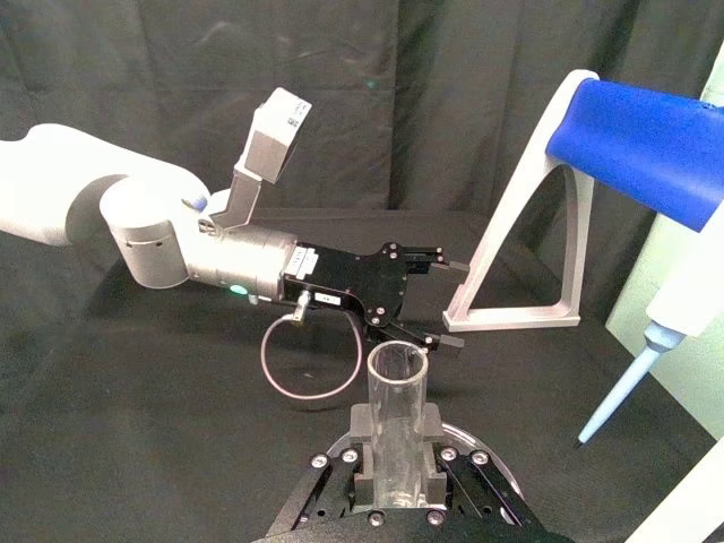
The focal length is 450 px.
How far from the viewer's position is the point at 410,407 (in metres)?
0.126

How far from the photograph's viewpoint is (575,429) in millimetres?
405

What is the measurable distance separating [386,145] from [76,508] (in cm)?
65.0

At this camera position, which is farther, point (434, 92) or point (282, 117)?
point (434, 92)

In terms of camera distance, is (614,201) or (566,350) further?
(614,201)

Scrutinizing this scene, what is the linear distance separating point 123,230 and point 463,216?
60.9cm

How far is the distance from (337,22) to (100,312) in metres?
0.522

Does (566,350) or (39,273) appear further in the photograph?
(39,273)

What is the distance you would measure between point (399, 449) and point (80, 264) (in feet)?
3.087

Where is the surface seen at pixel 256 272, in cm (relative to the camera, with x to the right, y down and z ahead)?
(-8.4, 0.0, 35.5)

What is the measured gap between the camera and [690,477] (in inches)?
9.50

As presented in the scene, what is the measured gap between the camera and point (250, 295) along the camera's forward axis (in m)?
0.379

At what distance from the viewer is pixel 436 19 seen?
0.684 meters

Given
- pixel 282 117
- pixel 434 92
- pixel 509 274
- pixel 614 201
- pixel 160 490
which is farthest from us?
pixel 614 201

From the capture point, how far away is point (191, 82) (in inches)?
27.49

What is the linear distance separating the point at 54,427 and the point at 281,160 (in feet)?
0.968

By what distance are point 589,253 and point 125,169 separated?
827 mm

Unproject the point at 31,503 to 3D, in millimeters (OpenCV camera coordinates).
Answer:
(-228, 160, 305)

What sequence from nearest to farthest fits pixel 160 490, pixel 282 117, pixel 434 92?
pixel 282 117
pixel 160 490
pixel 434 92

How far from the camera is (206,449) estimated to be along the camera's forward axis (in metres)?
0.352

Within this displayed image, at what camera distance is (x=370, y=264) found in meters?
0.375

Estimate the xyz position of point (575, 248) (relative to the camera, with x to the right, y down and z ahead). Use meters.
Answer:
(0.236, -0.026, 0.489)

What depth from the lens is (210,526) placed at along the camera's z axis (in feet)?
0.987
